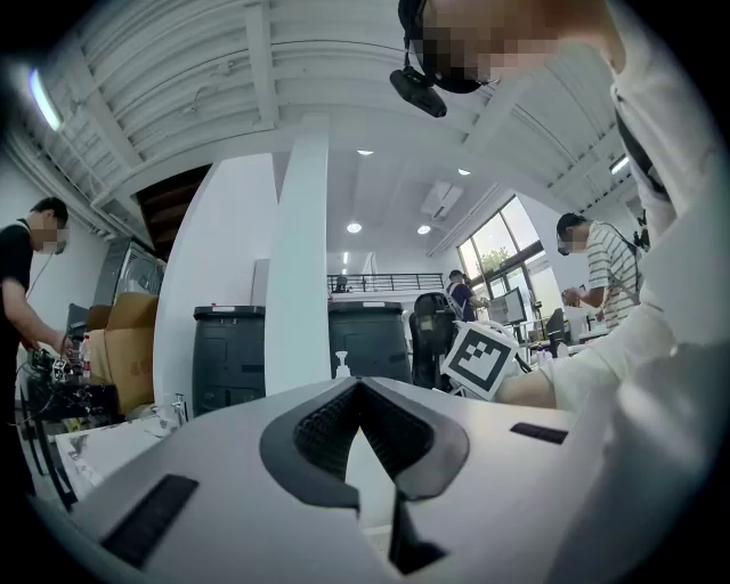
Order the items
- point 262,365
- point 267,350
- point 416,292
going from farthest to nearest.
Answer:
point 416,292, point 262,365, point 267,350

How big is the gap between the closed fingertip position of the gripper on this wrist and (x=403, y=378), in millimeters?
948

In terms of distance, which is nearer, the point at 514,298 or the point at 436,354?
the point at 436,354

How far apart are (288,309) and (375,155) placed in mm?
5085

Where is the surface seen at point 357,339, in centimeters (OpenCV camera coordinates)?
(-2.5, 25.7, 88.6)

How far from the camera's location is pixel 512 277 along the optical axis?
14.384 ft

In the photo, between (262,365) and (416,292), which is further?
(416,292)

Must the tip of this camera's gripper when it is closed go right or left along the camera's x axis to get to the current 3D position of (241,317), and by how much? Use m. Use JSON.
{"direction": "left", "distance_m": 0.673}

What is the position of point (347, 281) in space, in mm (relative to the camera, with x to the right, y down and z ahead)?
(-611, -390, 6932)

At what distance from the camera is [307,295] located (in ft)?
1.971

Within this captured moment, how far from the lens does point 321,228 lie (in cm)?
69.2

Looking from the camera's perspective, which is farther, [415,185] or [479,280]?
[479,280]

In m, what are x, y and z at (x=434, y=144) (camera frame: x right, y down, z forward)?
(0.680, -1.394, 1.268)

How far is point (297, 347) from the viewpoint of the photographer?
0.544m

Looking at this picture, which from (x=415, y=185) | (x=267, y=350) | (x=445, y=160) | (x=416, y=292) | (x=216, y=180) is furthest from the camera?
(x=416, y=292)

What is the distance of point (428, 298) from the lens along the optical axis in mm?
1377

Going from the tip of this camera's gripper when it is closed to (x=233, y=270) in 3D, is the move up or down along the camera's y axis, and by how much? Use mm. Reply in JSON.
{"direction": "up", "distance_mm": 247}

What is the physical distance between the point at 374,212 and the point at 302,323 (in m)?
6.332

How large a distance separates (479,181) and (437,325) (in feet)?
18.330

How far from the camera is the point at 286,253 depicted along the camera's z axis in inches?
24.76

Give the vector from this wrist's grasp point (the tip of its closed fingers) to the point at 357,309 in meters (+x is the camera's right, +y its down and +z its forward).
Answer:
(-0.033, 0.048, 0.796)

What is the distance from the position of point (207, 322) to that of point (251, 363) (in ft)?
1.189

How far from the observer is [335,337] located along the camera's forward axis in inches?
33.79

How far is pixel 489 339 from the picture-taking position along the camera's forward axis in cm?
40.9

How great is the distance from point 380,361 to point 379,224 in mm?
6554

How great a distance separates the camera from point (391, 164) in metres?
4.223

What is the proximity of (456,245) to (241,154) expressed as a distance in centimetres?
740.6
